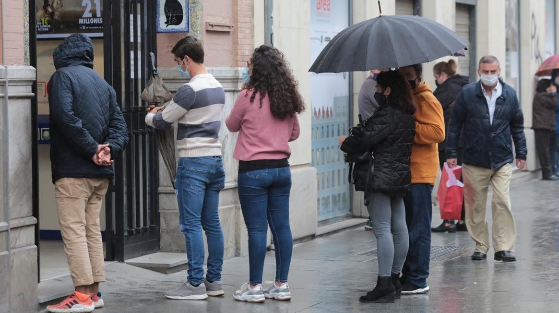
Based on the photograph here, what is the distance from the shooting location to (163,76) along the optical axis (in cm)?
1653

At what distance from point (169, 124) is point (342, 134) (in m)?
9.27

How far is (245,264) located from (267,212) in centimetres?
319

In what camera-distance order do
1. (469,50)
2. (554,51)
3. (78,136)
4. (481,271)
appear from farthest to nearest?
(554,51) → (469,50) → (481,271) → (78,136)

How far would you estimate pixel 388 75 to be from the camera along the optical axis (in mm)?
13207

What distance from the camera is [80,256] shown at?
12.5 meters

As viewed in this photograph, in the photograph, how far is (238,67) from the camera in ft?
57.3

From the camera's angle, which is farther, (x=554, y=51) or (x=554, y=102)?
(x=554, y=51)

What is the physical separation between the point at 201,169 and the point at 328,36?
8664mm

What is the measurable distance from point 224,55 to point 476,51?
1436 centimetres

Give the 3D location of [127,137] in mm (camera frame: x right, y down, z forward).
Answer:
(-1082, -135, 13170)

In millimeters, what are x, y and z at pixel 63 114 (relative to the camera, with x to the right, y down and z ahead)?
(-1421, -276, 12159)

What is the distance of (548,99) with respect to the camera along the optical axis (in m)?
33.5

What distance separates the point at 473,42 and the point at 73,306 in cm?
1943

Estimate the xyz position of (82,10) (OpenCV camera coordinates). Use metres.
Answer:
(-1.77, -1.32, 16.70)

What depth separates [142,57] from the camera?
16153mm

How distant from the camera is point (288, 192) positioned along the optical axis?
13.6m

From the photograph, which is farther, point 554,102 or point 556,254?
point 554,102

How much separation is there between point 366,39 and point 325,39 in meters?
8.59

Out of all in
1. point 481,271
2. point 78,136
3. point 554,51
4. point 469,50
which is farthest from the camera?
point 554,51

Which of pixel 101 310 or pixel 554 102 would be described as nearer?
pixel 101 310

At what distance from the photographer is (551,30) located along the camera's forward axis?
39741 mm

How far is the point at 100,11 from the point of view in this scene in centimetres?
1656
